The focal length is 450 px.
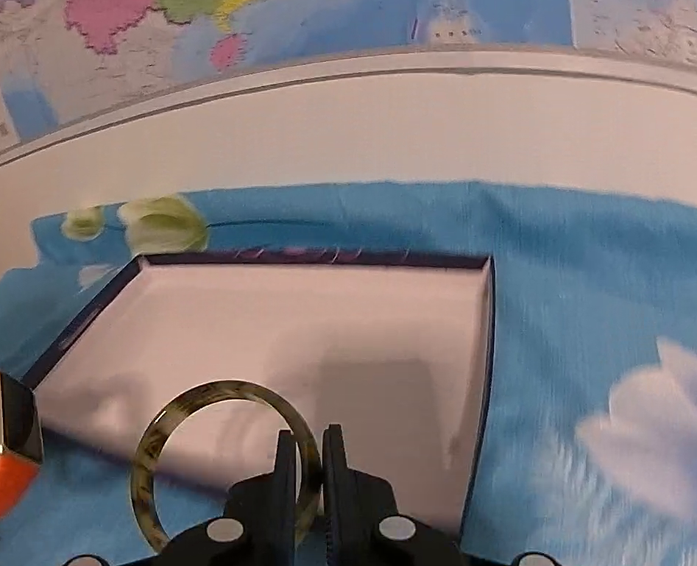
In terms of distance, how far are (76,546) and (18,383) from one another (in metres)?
0.107

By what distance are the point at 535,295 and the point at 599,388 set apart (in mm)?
87

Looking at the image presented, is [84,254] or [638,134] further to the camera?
[84,254]

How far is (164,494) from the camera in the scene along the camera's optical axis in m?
0.208

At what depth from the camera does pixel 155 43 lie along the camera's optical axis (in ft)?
1.164

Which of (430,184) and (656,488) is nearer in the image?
(656,488)

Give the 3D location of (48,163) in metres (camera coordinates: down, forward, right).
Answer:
(-0.169, 0.486, -0.387)

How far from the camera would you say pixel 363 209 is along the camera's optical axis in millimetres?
374

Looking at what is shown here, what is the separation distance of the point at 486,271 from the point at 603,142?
0.149m

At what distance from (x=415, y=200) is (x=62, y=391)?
12.37 inches

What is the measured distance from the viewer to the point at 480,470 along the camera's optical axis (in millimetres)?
199

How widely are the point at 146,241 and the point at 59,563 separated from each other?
367 mm

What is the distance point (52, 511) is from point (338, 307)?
0.233 m

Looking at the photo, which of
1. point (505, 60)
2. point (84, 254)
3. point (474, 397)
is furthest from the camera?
point (84, 254)

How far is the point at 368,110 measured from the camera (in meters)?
0.349

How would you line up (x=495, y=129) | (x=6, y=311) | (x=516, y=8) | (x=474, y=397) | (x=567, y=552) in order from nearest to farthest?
(x=567, y=552), (x=474, y=397), (x=516, y=8), (x=495, y=129), (x=6, y=311)

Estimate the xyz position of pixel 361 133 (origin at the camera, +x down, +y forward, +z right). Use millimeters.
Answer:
(-125, 363, 13)

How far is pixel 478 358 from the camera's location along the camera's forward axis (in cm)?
25.0

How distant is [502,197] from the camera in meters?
0.339

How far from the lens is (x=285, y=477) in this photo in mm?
90

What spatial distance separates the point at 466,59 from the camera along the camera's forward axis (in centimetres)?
30.2

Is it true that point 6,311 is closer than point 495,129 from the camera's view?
No

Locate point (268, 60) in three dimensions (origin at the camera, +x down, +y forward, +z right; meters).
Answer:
(-0.189, 0.345, -0.063)
